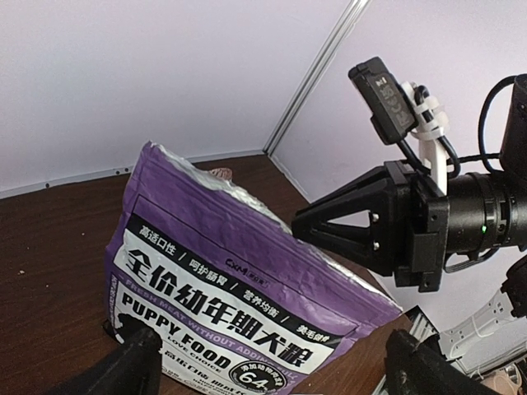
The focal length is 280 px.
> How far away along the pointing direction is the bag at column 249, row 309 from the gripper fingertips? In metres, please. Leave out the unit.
0.109
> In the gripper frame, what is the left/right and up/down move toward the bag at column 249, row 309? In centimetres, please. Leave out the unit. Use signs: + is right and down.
[-2.0, 8.9]
